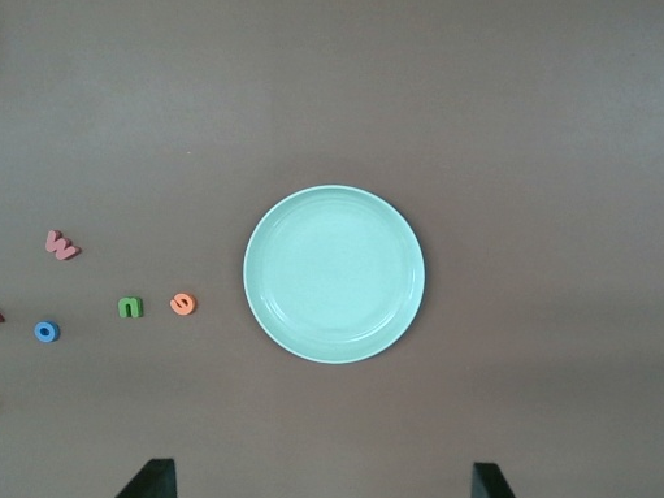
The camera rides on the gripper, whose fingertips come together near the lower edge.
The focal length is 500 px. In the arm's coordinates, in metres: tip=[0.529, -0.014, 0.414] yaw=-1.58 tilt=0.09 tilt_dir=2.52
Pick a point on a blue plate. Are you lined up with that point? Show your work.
Blue plate: at (334, 265)
Spot straight below the gripper: (367, 275)
Offset right in the image ≈ -0.036 m
Offset up in the image ≈ 0.011 m
Image right, in the arm's axes = (cos(yaw), sin(yaw)) = (cos(-1.58), sin(-1.58)) = (-0.009, -1.000)
Image up, in the arm's axes = (-sin(yaw), cos(yaw)) = (1.000, -0.009)
Move = offset right × image right + offset up × image up = -0.036 × (-0.009, -1.000) + 0.011 × (1.000, -0.009) = (0.011, 0.036) m
Target = tip + move = (0.529, -0.014) + (0.011, 0.036) = (0.540, 0.022) m
Length of the move = √(0.011² + 0.036²) = 0.038 m
Lined up (within 0.02 m)? 0.038 ≥ 0.02, so no
